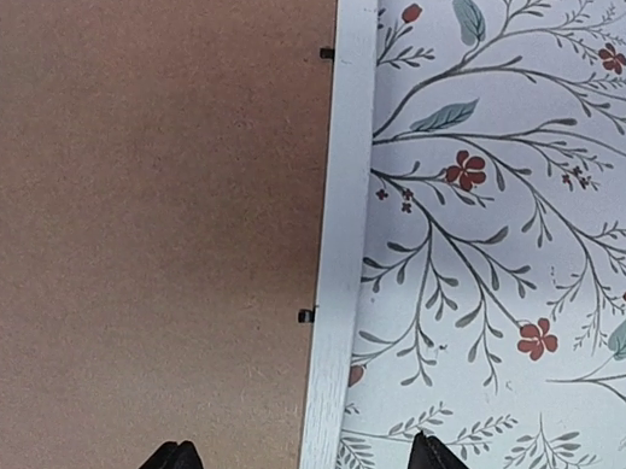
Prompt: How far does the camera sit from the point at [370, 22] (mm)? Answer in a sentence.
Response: The z-distance from the camera to the point at [370, 22] is 137 mm.

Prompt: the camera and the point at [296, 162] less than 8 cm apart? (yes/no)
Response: No

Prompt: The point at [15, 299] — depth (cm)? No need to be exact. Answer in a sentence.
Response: From the viewpoint of this photo, the point at [15, 299] is 18 cm away.

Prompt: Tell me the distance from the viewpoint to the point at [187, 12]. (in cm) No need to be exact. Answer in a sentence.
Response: The point at [187, 12] is at a depth of 16 cm.

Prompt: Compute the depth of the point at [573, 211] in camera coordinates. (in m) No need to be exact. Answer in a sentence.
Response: The estimated depth of the point at [573, 211] from the camera is 0.14 m.

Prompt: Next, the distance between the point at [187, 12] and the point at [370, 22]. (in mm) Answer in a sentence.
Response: The segment joining the point at [187, 12] and the point at [370, 22] has a length of 80 mm.

